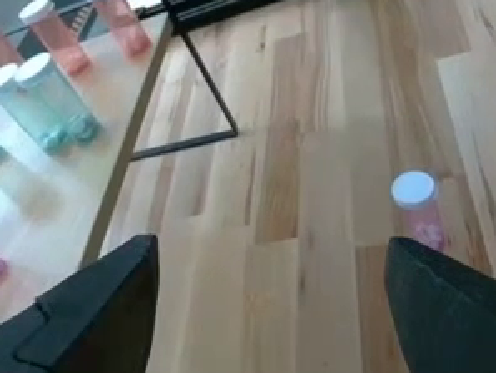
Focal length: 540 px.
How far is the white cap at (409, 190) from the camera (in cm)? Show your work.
Real size ≈ 2.7 cm
Edges: (391, 190), (436, 190)
Size in pixels = 436 − 391 = 45 px
Depth = focal length × real size / size in pixels = 540 × 2.7 / 45 = 32.4 cm
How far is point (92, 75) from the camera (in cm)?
43.0
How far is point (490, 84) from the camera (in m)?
0.453
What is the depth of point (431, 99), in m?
0.470
